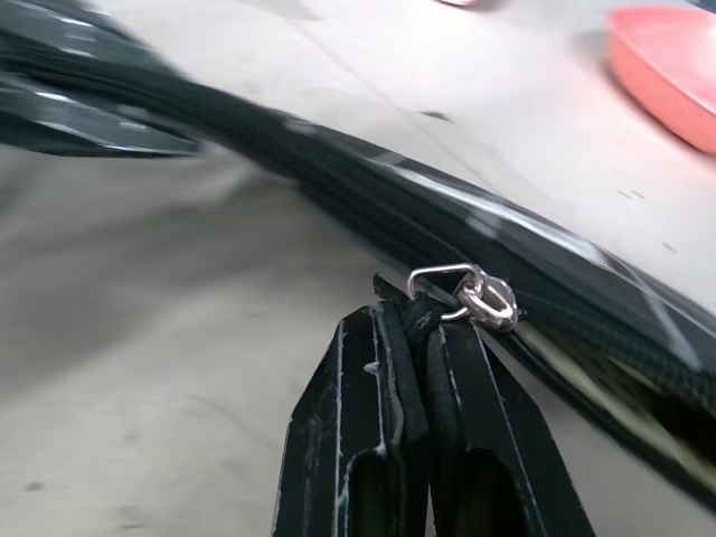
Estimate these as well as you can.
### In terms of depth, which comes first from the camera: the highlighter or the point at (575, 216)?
no highlighter in this image

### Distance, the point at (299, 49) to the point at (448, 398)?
about 9.6 inches

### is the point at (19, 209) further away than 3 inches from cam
yes

